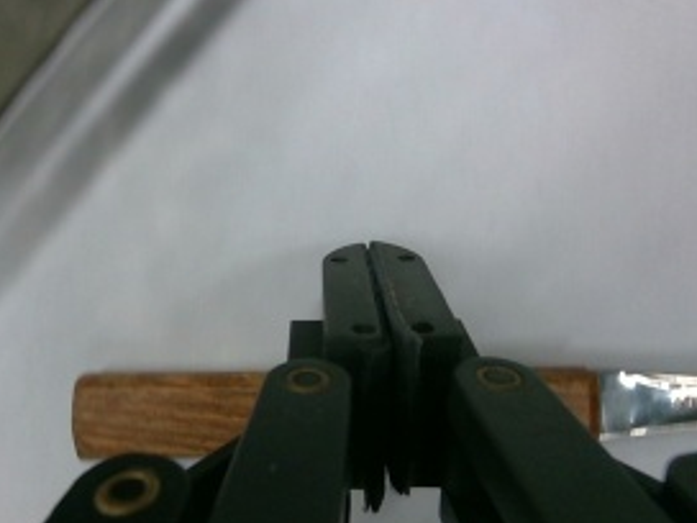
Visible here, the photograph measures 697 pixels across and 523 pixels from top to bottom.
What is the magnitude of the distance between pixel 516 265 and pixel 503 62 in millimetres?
40

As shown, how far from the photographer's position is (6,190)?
113 mm

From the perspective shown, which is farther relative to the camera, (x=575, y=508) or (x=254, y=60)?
(x=254, y=60)

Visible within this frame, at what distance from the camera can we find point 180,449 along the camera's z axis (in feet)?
0.32

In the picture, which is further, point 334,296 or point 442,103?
point 442,103

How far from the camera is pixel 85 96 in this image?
0.368 feet

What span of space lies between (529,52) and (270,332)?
0.07m

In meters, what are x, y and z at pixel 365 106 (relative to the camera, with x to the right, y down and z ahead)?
(0.003, -0.031, 0.110)

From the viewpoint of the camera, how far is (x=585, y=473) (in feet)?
0.18

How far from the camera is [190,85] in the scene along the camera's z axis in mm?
112

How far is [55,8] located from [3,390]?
0.256ft

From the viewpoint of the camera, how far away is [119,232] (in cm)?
11.3

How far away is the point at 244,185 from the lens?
11.2 centimetres

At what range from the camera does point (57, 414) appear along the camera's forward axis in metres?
0.11

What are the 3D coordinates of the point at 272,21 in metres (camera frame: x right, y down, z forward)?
(-0.015, -0.049, 0.111)

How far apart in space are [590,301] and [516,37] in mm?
54

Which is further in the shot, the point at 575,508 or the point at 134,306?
the point at 134,306

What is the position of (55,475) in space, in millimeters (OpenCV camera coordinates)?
(-62, 45, 114)

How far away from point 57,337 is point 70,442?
0.073ft

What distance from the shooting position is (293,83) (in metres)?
0.11

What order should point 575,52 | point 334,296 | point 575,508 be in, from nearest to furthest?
point 575,508 < point 334,296 < point 575,52

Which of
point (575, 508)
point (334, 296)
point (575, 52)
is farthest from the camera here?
point (575, 52)
